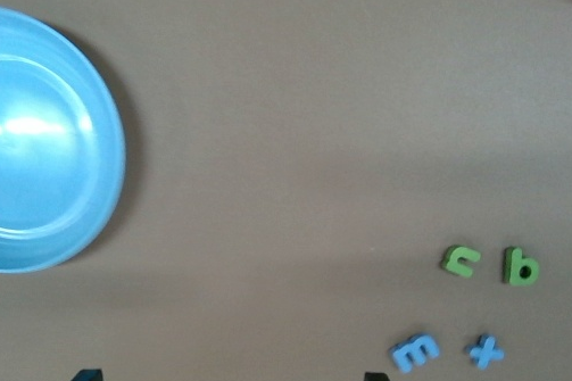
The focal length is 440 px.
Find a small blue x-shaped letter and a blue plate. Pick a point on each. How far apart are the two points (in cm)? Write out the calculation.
Small blue x-shaped letter: at (482, 353), depth: about 38.3 cm
Blue plate: at (10, 150), depth: about 35.1 cm
Offset in the image plane: about 43.0 cm
Depth offset = 38.3 - 35.1 = 3.2 cm
Total distance = sqrt(offset in the image plane^2 + depth offset^2) = sqrt(43.0^2 + 3.2^2) = 43.1 cm
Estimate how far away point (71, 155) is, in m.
0.351
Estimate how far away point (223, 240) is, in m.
0.371
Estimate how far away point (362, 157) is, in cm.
35.7
